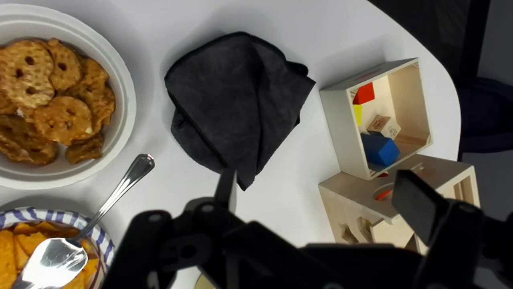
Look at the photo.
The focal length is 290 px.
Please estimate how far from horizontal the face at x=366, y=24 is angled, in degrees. 0
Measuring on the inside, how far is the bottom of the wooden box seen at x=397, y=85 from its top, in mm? 59
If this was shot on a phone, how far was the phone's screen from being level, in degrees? 24
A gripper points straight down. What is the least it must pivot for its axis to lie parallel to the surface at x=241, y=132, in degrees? 79
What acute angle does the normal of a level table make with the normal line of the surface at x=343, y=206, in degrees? 90
